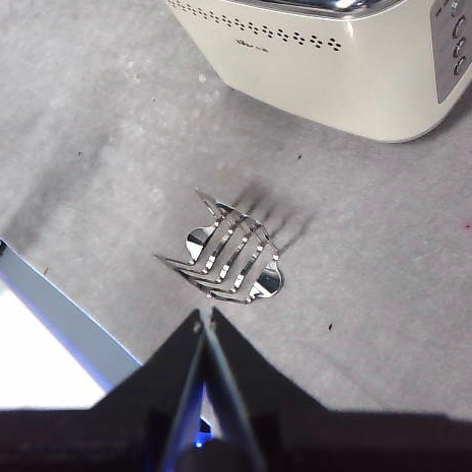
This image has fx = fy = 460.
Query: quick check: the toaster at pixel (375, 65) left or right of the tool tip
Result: right
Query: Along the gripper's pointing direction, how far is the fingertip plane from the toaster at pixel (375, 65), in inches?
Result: It's 8.3 inches.
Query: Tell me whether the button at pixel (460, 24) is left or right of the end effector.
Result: Looks like right.
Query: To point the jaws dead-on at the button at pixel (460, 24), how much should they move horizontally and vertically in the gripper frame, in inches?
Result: Shift 6.5 inches to the right and 3.5 inches up.
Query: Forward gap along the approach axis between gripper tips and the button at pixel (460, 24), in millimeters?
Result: 223 millimeters along the approach axis.
